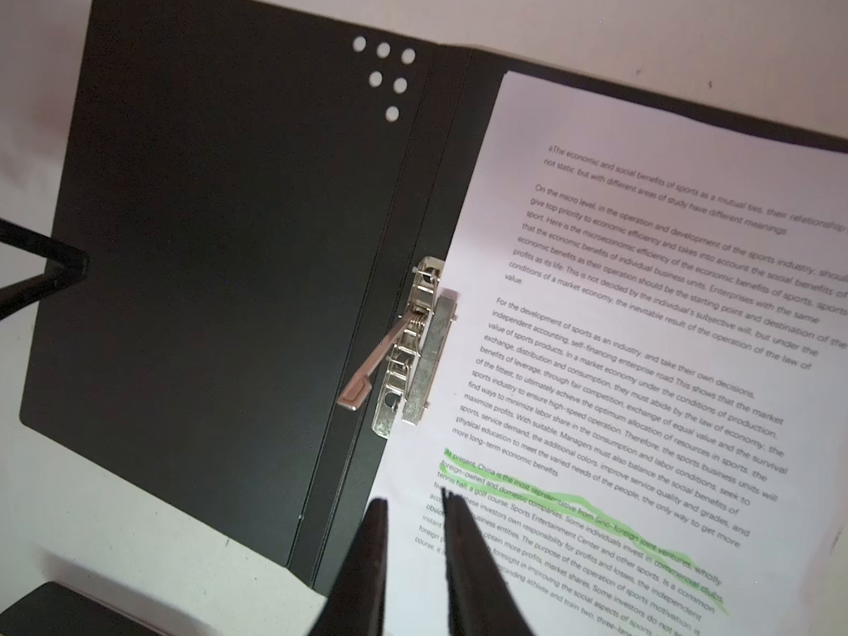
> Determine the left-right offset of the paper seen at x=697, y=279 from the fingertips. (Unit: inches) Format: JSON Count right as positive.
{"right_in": 5.6}
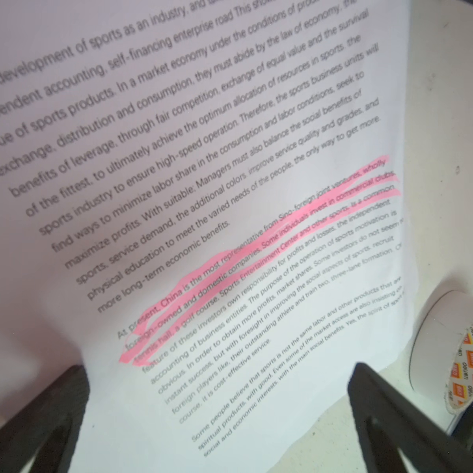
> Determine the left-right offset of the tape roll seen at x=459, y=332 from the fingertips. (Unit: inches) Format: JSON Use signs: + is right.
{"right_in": 7.2}
